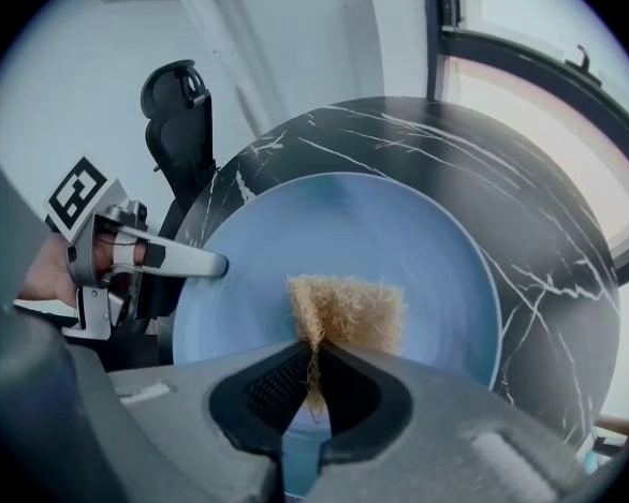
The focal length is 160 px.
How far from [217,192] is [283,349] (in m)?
0.310

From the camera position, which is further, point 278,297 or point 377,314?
point 278,297

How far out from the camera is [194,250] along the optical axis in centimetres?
12.8

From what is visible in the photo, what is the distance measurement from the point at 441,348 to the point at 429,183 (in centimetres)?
16.8

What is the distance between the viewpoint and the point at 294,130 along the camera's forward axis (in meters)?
0.323

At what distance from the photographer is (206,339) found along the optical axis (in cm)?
13.0

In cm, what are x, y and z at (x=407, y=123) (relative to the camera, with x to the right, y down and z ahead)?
(16.9, -23.7, 23.0)

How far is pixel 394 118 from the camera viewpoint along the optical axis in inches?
9.86

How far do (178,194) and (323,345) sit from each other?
735mm

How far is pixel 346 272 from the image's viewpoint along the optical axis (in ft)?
0.430

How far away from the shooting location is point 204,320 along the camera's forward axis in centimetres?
13.6

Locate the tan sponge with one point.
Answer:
(347, 309)

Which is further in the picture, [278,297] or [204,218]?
[204,218]

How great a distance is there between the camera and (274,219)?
0.524 ft

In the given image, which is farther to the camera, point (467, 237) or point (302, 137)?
point (302, 137)

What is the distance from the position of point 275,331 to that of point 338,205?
0.129 m

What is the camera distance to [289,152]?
0.885 ft

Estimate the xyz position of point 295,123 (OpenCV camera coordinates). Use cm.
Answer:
(-4.8, -32.0, 34.7)
